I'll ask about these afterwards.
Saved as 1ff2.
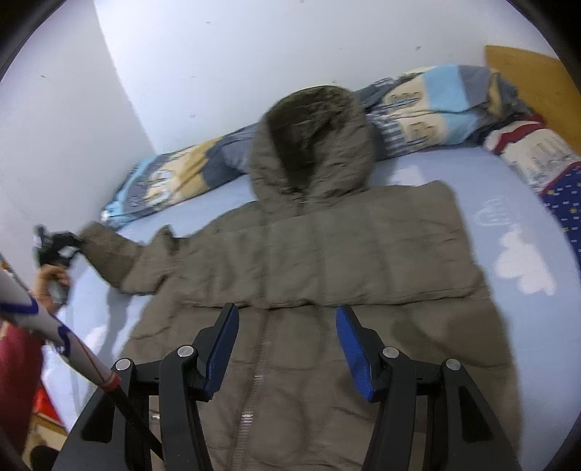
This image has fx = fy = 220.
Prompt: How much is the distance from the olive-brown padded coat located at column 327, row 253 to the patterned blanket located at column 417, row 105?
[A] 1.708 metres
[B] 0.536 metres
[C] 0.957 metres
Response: [B]

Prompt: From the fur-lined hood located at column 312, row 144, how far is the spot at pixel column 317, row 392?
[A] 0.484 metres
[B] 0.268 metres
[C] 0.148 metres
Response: [A]

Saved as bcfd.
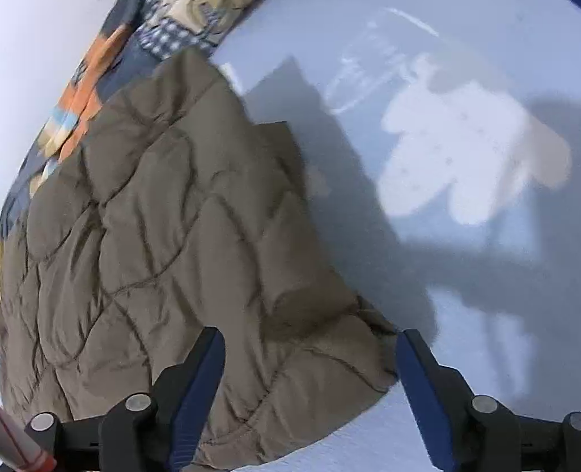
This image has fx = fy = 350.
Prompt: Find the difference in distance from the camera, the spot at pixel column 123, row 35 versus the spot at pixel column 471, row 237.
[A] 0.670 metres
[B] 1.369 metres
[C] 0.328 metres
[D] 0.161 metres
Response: [C]

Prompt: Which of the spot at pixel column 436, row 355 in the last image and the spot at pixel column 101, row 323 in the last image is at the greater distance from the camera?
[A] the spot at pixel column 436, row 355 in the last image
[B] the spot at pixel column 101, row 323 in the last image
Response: [B]

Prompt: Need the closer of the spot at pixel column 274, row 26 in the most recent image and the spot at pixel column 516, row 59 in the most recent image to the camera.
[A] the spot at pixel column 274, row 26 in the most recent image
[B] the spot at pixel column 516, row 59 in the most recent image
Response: [B]

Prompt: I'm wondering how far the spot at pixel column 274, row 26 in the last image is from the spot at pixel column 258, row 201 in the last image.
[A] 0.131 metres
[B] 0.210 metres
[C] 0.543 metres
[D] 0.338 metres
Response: [D]

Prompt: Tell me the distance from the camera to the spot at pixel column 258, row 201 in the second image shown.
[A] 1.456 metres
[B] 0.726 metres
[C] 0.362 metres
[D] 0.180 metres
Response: [D]

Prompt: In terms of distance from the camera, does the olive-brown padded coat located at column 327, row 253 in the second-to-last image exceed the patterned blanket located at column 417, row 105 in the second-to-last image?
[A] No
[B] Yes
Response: [A]

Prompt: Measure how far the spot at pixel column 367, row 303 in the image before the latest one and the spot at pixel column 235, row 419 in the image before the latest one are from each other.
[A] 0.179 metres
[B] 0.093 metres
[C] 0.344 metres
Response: [A]

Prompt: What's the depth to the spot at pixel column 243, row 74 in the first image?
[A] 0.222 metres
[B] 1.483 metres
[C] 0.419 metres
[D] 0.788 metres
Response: [D]

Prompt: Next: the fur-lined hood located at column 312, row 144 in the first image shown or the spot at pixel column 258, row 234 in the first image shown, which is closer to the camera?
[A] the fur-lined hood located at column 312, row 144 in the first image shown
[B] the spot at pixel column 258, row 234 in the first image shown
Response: [B]

